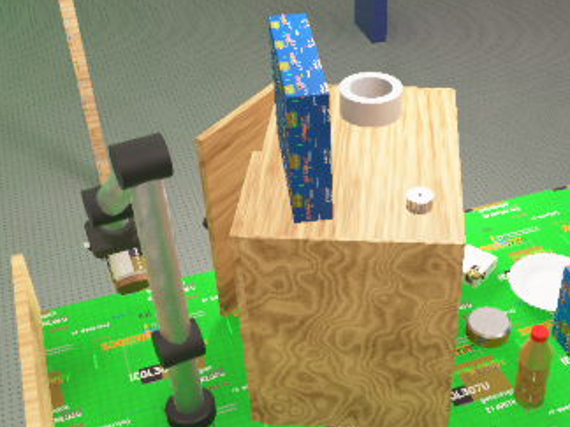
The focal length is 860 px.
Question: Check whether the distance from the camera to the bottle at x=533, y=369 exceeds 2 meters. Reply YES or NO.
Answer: NO

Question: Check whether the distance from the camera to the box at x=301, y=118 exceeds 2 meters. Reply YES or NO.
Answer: NO

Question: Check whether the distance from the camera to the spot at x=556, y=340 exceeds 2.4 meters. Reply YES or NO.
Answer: NO

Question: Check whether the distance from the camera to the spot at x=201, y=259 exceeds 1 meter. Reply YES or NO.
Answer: YES

